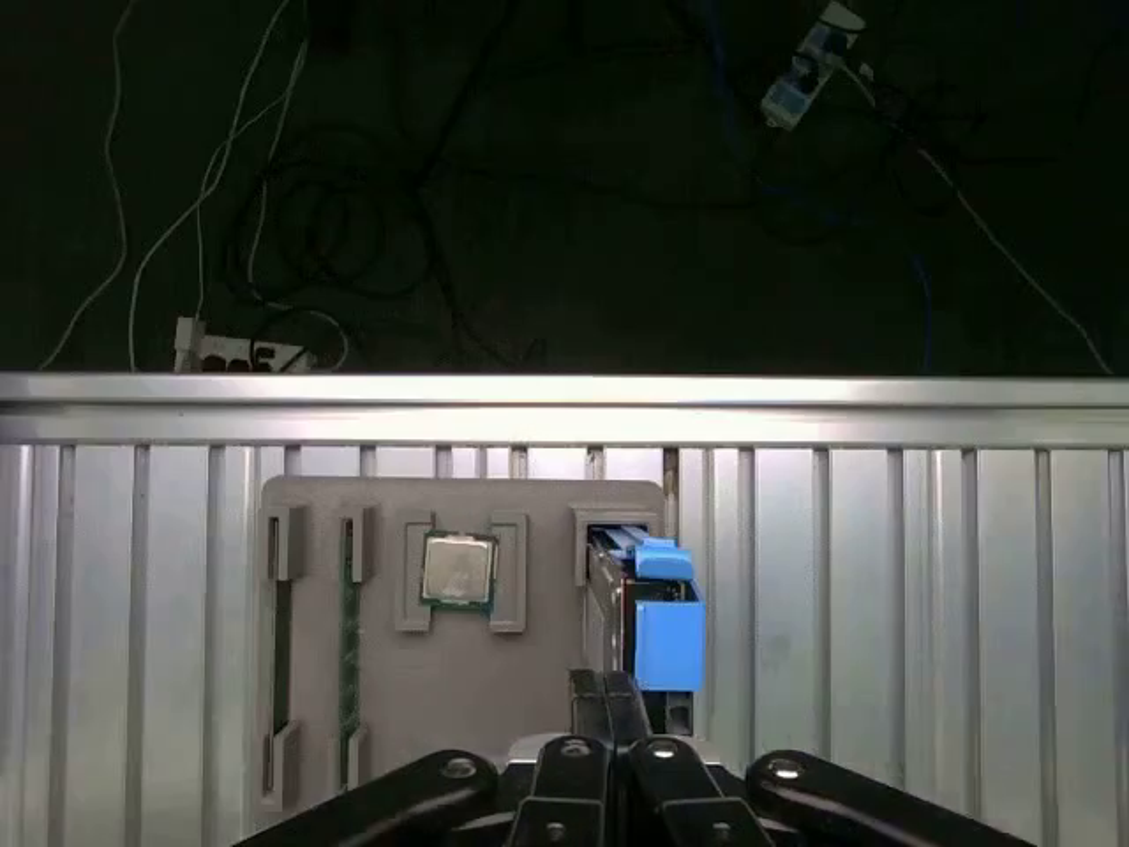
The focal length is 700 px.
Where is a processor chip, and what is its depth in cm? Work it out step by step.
Position in the image: (456, 556)
Edge pixels: (455, 608), (462, 534)
Apparent size = sqrt((462 - 455)^2 + (608 - 534)^2) = 74 px
Real size ≈ 3.7 cm
Depth = focal length * real size / apparent size = 700 * 3.7 / 74 = 35.0 cm
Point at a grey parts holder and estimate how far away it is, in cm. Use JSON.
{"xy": [378, 678], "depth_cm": 35.4}
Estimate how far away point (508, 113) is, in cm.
120.6
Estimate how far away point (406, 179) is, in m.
1.21
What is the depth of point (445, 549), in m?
0.34
